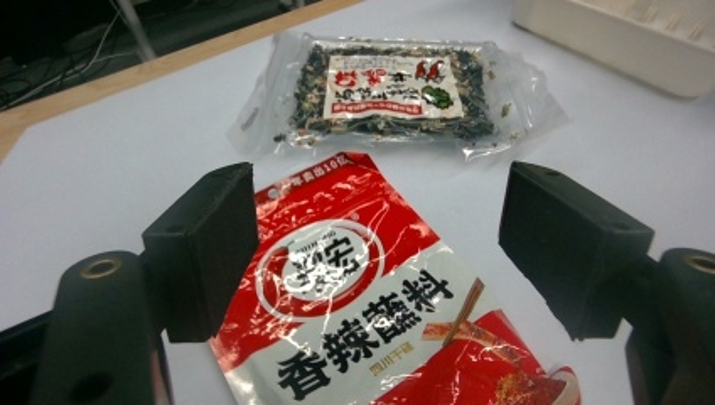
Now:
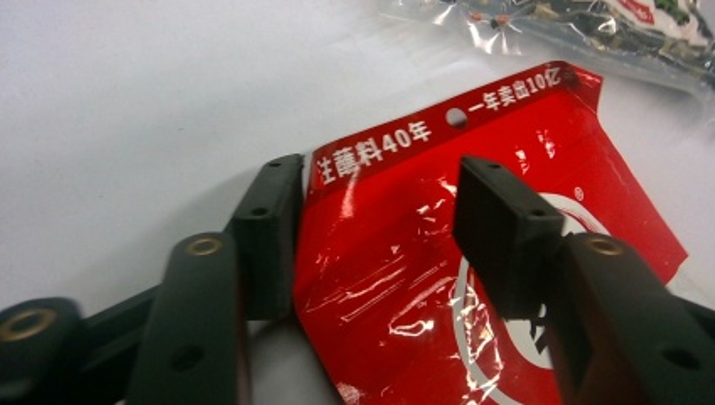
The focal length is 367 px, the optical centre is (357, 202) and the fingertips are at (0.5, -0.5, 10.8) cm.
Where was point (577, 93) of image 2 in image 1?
[361, 164]
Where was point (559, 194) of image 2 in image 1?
[339, 219]
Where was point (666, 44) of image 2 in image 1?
[423, 124]
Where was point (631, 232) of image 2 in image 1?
[394, 231]
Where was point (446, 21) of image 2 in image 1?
[279, 151]
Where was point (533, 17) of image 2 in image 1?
[332, 134]
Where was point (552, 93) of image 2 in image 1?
[343, 168]
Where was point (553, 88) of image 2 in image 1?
[344, 165]
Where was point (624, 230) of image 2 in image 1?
[388, 230]
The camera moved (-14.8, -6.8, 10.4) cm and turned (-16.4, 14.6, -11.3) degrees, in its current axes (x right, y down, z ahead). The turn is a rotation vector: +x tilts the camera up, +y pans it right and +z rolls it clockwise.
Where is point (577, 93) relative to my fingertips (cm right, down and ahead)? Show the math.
In image 1: (361, 164)
Lens distortion: small
Corrected for the turn = (361, 164) rotated by (16.4, -14.6, 11.3) degrees = (282, 41)
Disparity in x = 282 - 577 = -295 px
Pixels from centre = 282 - 357 = -75 px
Depth = (focal length * move right - pixels from centre * move ahead) / disparity = (367 * (-14.8) - (-75) * 10.4) / (-295) = (-5431.6 - (-780)) / (-295) = -4651.6 / (-295) = 15.8 cm
Right of the camera: about 9.6 cm
Down from the camera: about -4.8 cm
From the fingertips = (right, down, depth) - fingertips = (9.6, -4.8, 15.8) - (0.5, -0.5, 10.8) = (9.1, -4.3, 5.0) cm
Would closing now pinch that exact spot? no
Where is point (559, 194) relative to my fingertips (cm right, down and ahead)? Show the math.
In image 1: (339, 219)
Lens distortion: small
Corrected for the turn = (339, 219) rotated by (16.4, -14.6, 11.3) degrees = (247, 96)
Disparity in x = 247 - 559 = -312 px
Pixels from centre = 247 - 357 = -110 px
Depth = (focal length * move right - pixels from centre * move ahead) / disparity = (367 * (-14.8) - (-110) * 10.4) / (-312) = (-5431.6 - (-1144)) / (-312) = -4287.6 / (-312) = 13.7 cm
Right of the camera = (x - centre x) * depth / focal length = (559 - 357) * 13.7 / 367 = 7.5 cm
Down from the camera = (y - centre y) * depth / focal length = (194 - 202) * 13.7 / 367 = -0.3 cm
From the fingertips = (right, down, depth) - fingertips = (7.5, -0.3, 13.7) - (0.5, -0.5, 10.8) = (7.0, 0.2, 2.9) cm
Would closing now pinch that exact spot? no
